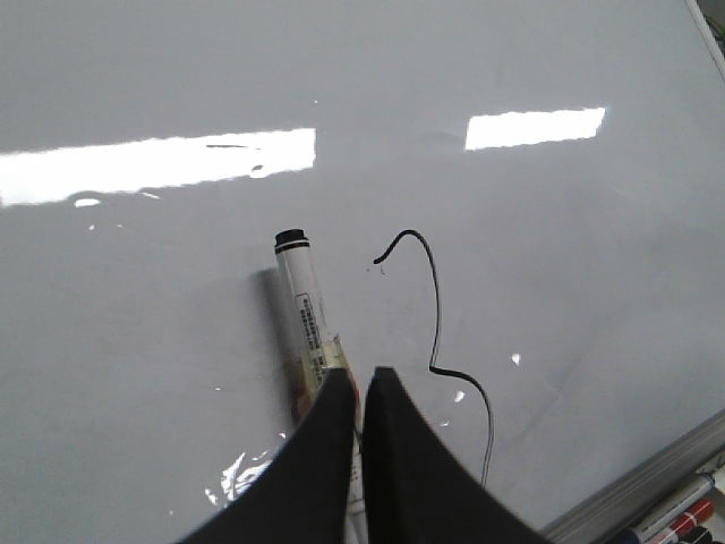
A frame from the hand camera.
**I want to know how far point (693, 385) is from the camera.**
38.6 centimetres

**Looking at this photo, is point (79, 188) or point (551, 125) farther from where the picture was taken?**
Point (551, 125)

**How far is point (360, 351) from me, looking through this camera?**
26.6 centimetres

**For this image, determine the depth of point (704, 433).**
37.1 centimetres

**How long would a straight line from point (693, 385) to point (79, 188) be?**
39.4 centimetres

